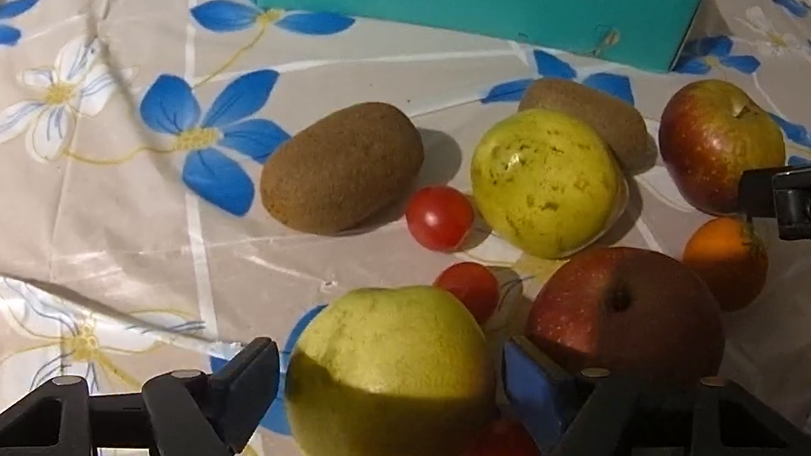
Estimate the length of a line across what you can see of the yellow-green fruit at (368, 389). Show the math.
Real size ~ 5.2 cm
Endpoints: (285, 389), (494, 389)
Size in the image = 494 - 285 = 209 px
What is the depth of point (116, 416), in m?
0.08
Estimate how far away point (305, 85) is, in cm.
28.7
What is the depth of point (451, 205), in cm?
21.5
